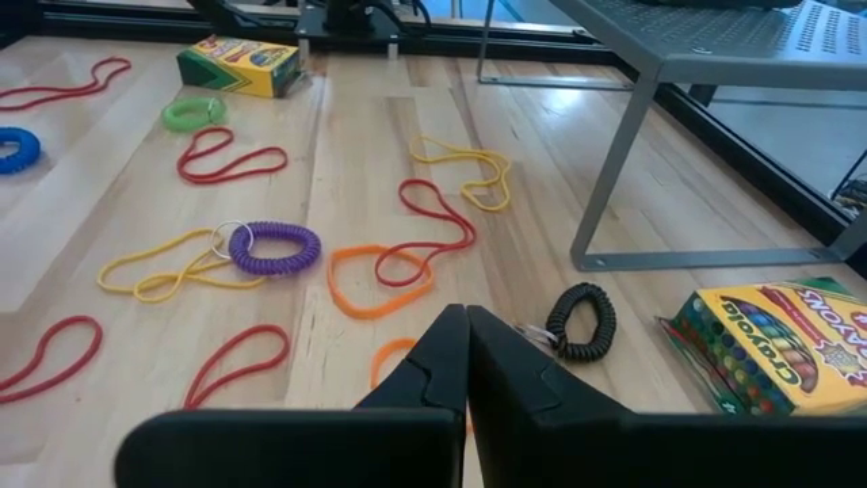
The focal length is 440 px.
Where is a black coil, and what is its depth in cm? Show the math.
Pixel: (585, 353)
Edges: (546, 321), (615, 321)
Span in the image = 615 - 546 = 69 px
Physical span ~ 3.9 cm
Depth = focal length * physical span / span in the image = 440 * 3.9 / 69 = 24.9 cm
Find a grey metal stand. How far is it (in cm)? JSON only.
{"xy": [748, 48], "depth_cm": 21.8}
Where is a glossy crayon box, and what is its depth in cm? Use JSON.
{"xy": [768, 339], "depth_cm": 22.0}
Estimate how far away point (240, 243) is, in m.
0.27
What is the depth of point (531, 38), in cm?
59.7
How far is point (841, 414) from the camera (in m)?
0.21
